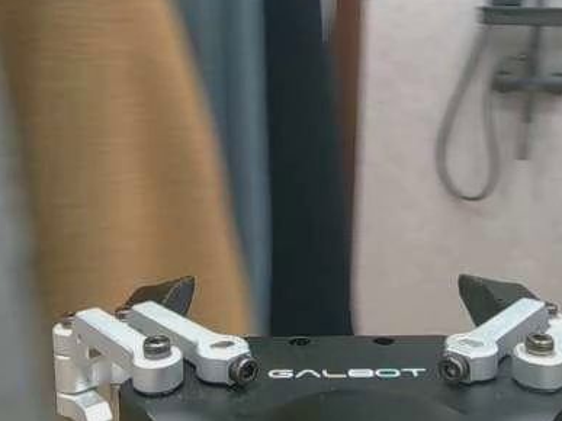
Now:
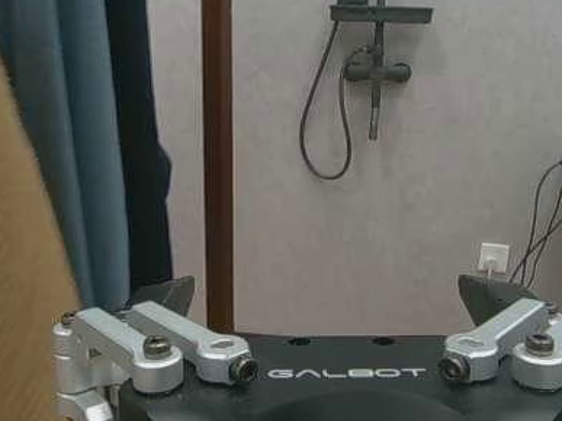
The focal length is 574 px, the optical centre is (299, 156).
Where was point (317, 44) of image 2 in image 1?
[462, 50]
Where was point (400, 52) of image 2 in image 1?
[559, 61]
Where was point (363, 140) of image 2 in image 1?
[510, 158]
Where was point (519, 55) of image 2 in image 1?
out of view
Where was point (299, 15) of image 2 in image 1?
[444, 18]
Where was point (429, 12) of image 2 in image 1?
out of view
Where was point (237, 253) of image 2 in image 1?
[363, 272]
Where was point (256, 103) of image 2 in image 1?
[391, 113]
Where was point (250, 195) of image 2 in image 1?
[380, 211]
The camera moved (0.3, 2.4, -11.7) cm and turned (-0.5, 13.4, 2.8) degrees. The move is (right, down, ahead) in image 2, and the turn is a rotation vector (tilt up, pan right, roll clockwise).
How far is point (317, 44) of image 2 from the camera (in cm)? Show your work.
Same point in image 1: (462, 50)
Lens distortion: small
With the camera's turn undone = (462, 50) rotated by (0.5, -13.4, -2.8) degrees = (319, 44)
Disparity in x = 319 - 317 = 2 px, too small to triangulate
Depth ≈ 171.9 cm
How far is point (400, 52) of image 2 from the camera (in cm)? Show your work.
Same point in image 1: (559, 61)
Lens distortion: small
With the camera's turn undone = (559, 61) rotated by (0.5, -13.4, -2.8) degrees = (406, 54)
Disparity in x = 406 - 400 = 6 px, too small to triangulate
Depth ≈ 169.8 cm
